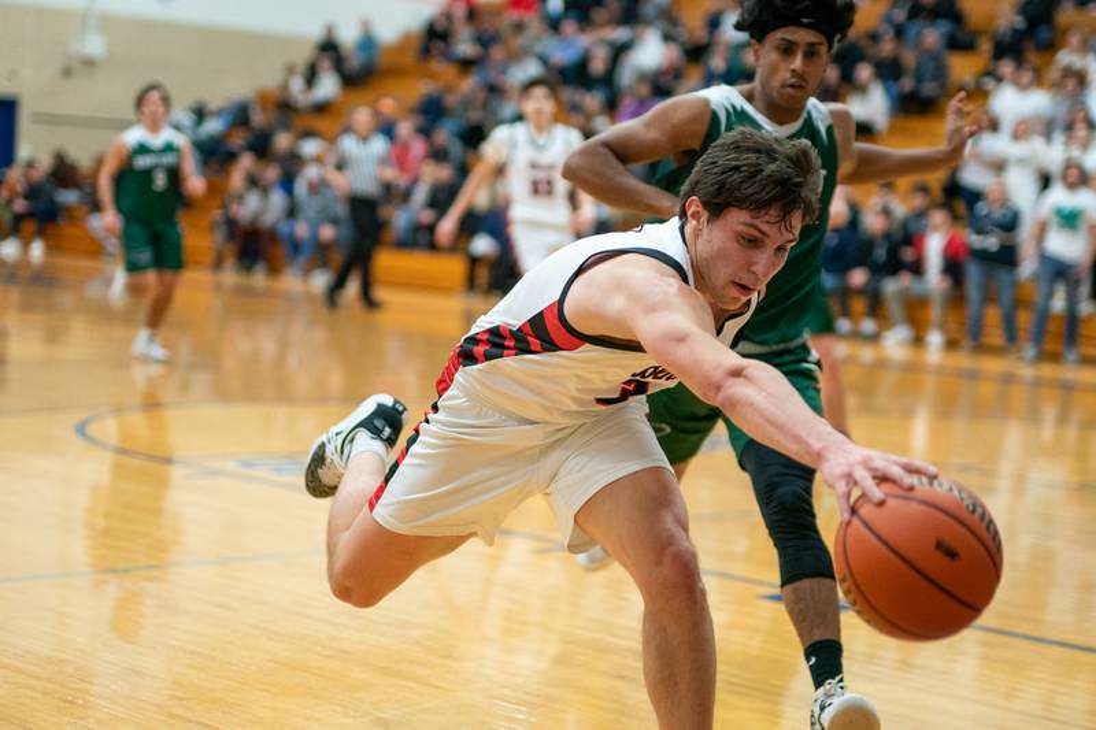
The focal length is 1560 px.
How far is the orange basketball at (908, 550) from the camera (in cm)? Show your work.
Edge pixels: (833, 560), (1003, 560)
True span ≈ 30.1 cm
Span in the image = 1003 - 833 = 170 px
Depth = focal length × true span / span in the image = 1560 × 30.1 / 170 = 276.2 cm
